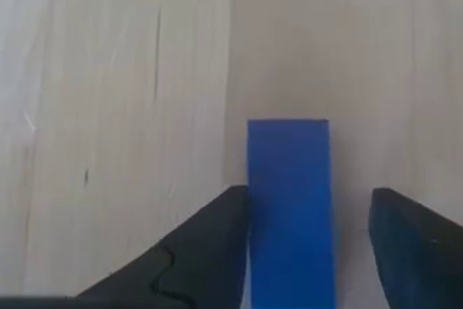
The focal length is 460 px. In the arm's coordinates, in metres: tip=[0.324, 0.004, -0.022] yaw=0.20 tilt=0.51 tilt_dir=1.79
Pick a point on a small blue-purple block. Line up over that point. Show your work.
Small blue-purple block: pixel (290, 223)
Where the gripper would land: (309, 222)
Offset right in the picture ~ -0.005 m
Offset up in the picture ~ 0.000 m
Picture right, in the arm's axes = (cos(yaw), sin(yaw)) = (cos(0.20), sin(0.20)) = (0.980, 0.199)
Picture up, in the arm's axes = (-sin(yaw), cos(yaw)) = (-0.199, 0.980)
Move = offset right * picture right + offset up * picture up = -0.005 * (0.980, 0.199) + 0.000 * (-0.199, 0.980) = (-0.005, -0.001) m
Goal = tip + move = (0.324, 0.004) + (-0.005, -0.001) = (0.319, 0.003) m
Length of the move = sqrt((-0.005)**2 + (-0.001)**2) = 0.005 m
Already lined up (within 0.02 m)? 0.005 < 0.02, so yes
